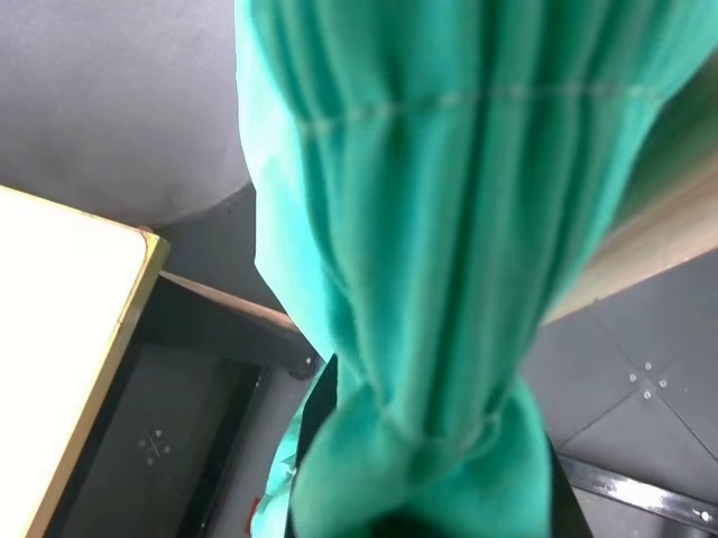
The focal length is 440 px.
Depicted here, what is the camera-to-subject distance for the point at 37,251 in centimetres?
27.2

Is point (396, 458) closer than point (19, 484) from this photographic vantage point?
Yes

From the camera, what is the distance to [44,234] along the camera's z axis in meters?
0.28

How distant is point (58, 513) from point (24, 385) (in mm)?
86

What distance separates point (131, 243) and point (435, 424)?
26.6 centimetres

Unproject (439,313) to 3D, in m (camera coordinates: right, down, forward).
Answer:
(0.011, 0.006, 0.061)

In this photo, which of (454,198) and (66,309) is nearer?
(454,198)

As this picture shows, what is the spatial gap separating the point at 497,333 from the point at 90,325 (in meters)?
0.27

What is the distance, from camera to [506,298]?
6.2 cm

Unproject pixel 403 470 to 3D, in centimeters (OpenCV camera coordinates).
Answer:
(0.6, 2.7, 6.0)

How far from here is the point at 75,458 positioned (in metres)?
0.27

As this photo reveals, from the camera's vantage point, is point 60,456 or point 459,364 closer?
point 459,364

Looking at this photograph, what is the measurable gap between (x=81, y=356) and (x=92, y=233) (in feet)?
0.25

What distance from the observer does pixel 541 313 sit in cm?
6.4

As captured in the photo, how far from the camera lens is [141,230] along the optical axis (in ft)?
0.92

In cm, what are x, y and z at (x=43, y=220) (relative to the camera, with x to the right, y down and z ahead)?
(-19.8, -3.1, 27.8)

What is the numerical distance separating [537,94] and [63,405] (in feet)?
0.96

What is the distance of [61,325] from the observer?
0.26 metres

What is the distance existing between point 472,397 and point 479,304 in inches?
0.51

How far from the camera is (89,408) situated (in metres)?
0.27

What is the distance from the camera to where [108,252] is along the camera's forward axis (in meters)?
0.27
